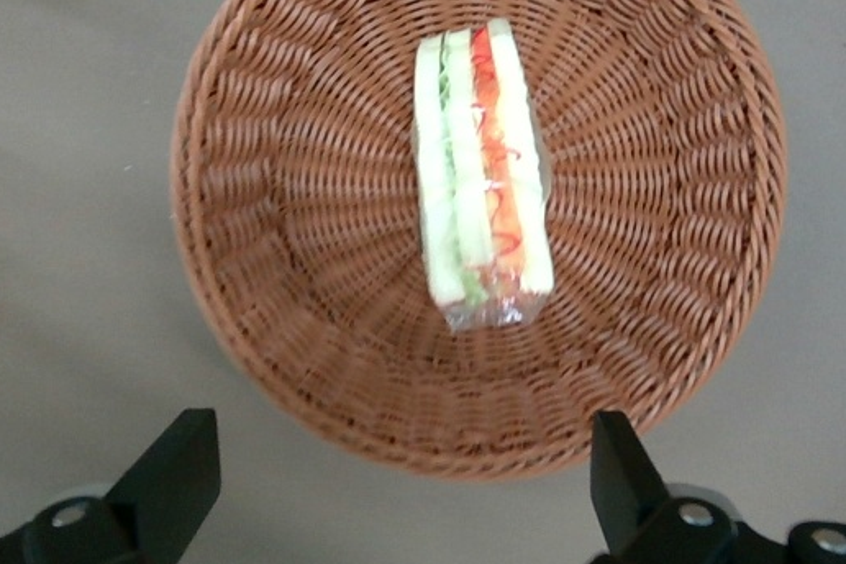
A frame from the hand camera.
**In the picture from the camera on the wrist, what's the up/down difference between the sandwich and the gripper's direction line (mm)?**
51 millimetres up

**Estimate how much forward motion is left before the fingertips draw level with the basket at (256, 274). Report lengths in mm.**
167 millimetres

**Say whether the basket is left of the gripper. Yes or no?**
yes

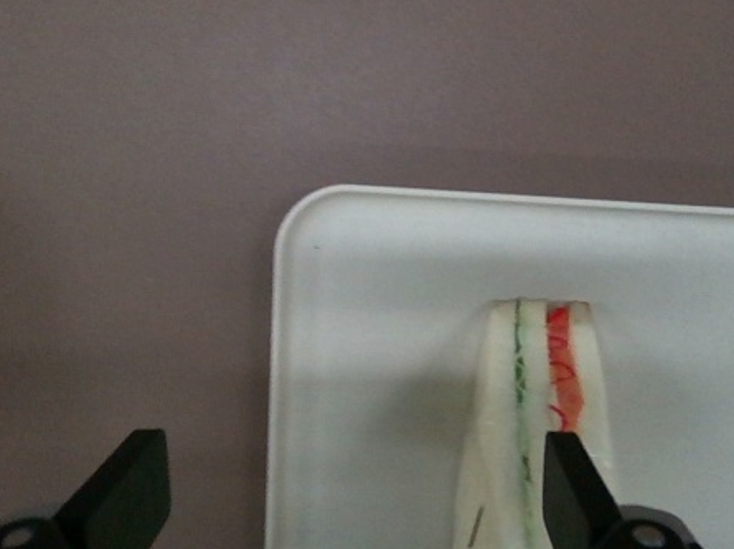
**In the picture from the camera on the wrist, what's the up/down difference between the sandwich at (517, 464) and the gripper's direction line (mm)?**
61 millimetres down

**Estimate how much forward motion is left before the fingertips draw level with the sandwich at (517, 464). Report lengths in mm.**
96 millimetres

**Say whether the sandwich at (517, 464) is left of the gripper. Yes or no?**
no

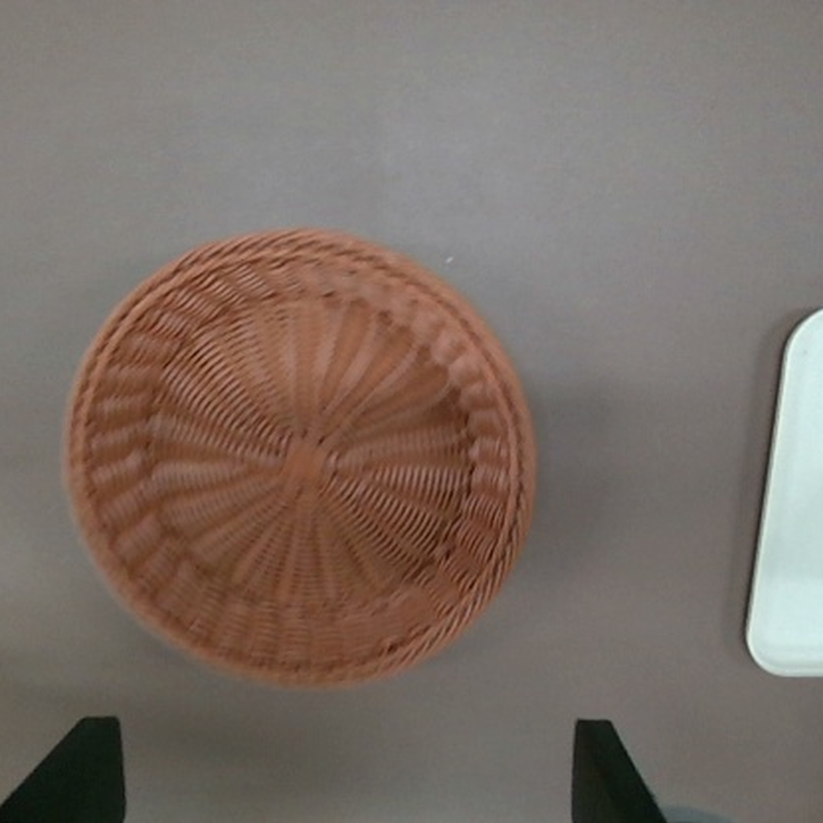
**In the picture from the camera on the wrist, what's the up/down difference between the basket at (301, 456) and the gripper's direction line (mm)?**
12 millimetres up

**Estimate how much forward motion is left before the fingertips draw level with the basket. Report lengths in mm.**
362 millimetres

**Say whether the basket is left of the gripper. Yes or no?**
yes

